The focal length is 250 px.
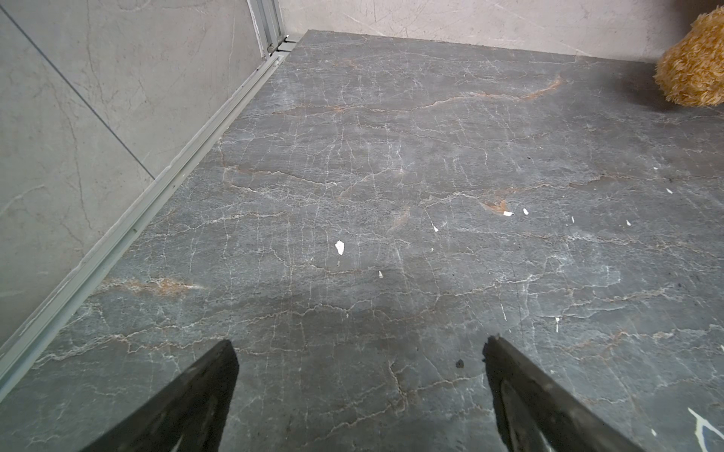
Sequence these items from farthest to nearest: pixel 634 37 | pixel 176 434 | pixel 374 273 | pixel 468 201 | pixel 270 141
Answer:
pixel 634 37 > pixel 270 141 > pixel 468 201 > pixel 374 273 > pixel 176 434

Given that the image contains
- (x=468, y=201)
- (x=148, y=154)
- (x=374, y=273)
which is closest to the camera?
(x=374, y=273)

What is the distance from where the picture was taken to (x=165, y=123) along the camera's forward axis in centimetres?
29.0

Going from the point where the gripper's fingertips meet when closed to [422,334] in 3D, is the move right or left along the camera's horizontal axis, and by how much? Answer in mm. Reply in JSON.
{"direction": "right", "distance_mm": 35}

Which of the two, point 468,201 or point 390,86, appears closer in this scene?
point 468,201

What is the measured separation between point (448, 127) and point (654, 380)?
0.689 feet

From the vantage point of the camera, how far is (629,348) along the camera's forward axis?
0.14 metres

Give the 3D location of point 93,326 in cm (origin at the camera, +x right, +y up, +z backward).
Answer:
(-15.9, -6.1, -15.0)

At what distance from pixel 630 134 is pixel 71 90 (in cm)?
50.2

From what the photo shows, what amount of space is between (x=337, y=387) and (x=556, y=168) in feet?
0.76

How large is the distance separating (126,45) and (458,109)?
334 millimetres

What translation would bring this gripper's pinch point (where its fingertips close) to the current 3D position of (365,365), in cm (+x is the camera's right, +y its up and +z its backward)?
(0.3, -2.5, -4.1)

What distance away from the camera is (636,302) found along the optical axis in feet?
0.50

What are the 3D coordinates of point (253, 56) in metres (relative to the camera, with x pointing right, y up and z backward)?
(-0.169, 0.236, -0.399)

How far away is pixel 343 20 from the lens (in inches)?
15.21

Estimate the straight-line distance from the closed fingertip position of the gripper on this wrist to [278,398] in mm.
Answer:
66

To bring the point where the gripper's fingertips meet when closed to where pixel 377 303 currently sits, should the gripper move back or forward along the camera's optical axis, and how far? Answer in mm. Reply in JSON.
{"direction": "forward", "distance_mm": 60}

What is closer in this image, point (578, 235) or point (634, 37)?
point (578, 235)

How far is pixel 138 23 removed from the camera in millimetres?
252

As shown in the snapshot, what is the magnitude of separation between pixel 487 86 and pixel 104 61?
0.39m

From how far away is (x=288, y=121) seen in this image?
26.0 cm

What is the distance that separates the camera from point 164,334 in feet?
0.48

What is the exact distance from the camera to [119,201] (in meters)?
0.25

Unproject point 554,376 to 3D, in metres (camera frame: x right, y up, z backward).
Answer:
(0.102, -0.079, -0.133)

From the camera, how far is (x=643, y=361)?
136 millimetres

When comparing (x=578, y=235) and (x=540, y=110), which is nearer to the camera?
(x=578, y=235)

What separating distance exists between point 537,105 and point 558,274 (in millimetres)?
188
